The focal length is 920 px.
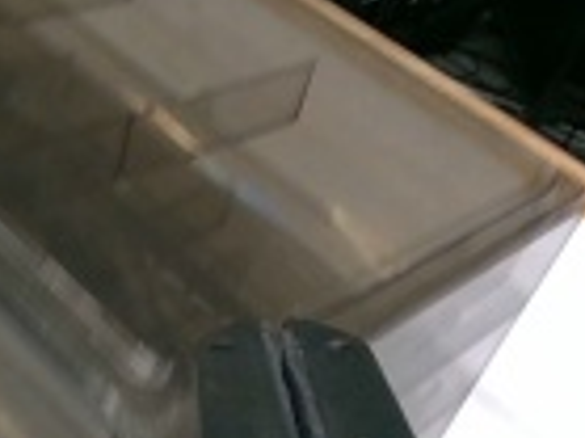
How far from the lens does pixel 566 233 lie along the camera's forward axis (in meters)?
0.21

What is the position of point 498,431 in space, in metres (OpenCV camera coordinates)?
(0.064, 0.067, 0.289)

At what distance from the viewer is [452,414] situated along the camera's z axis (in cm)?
24.9

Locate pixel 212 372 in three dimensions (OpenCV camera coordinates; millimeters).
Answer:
(-8, 16, 93)

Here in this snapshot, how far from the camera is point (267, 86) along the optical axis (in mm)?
247

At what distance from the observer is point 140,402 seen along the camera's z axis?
10.2cm

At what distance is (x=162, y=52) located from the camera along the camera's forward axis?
0.29m

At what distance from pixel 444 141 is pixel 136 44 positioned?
109 millimetres

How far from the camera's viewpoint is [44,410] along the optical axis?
13.4 cm

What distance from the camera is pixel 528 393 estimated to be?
0.31m

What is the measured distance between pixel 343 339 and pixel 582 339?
10.09 inches

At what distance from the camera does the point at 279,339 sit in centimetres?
11.0

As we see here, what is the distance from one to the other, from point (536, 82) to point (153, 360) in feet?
6.16

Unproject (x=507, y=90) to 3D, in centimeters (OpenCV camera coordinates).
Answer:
(44.1, -26.1, 201.4)

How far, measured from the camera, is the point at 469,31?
2.12m
